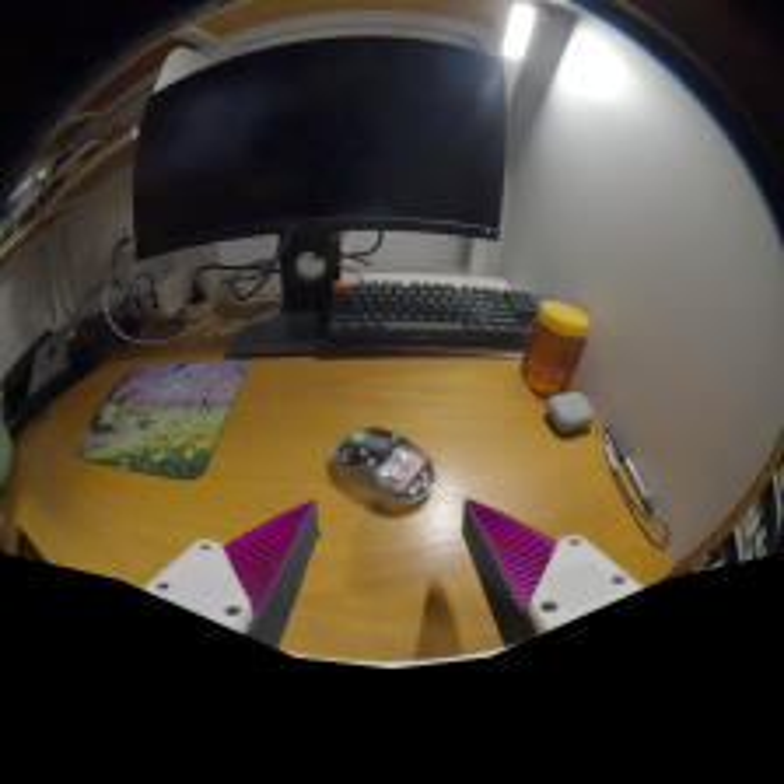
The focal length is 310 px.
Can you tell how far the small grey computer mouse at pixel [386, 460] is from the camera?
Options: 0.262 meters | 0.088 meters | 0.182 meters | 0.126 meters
0.262 meters
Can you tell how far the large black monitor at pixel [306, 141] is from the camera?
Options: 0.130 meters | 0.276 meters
0.276 meters
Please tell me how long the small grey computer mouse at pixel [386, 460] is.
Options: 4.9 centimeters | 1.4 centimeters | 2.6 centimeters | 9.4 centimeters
9.4 centimeters
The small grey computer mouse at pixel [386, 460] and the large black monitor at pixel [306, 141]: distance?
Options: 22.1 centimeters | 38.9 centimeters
38.9 centimeters
